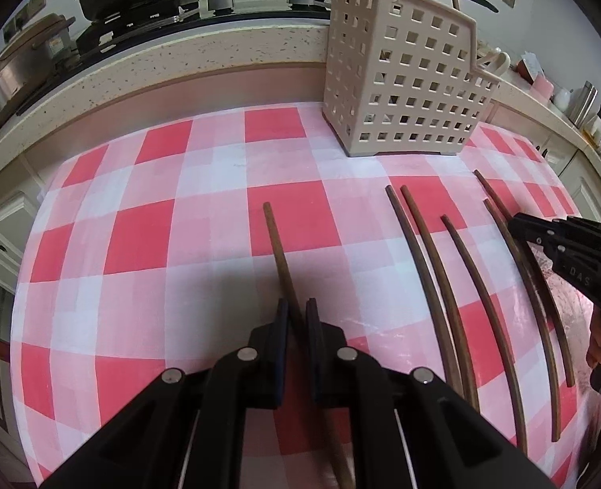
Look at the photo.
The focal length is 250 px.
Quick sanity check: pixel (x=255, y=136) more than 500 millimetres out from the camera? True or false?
false
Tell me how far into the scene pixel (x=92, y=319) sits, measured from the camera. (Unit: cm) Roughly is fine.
About 12 centimetres.
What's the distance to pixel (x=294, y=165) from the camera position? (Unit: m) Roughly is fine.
It's roughly 0.19 metres from the lens.
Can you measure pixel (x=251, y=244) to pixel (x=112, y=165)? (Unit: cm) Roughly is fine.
19 centimetres
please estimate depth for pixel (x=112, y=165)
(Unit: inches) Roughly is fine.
Roughly 7 inches from the viewpoint.
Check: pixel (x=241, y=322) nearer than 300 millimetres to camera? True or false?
true
